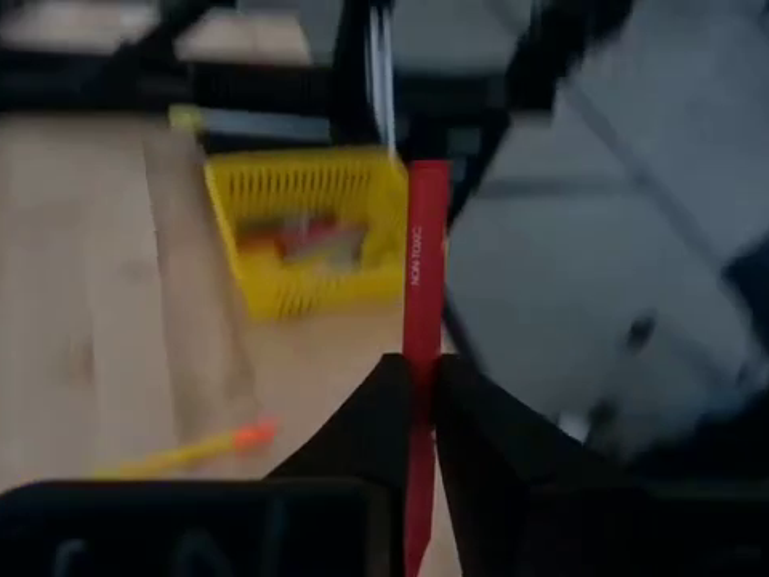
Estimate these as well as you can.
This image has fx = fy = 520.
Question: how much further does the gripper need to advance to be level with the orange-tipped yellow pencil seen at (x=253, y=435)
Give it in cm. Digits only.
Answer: 16.9

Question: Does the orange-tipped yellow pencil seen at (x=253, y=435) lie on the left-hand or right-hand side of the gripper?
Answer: left

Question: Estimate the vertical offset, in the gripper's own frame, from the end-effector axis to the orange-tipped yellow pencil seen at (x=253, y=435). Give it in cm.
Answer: down 13.3

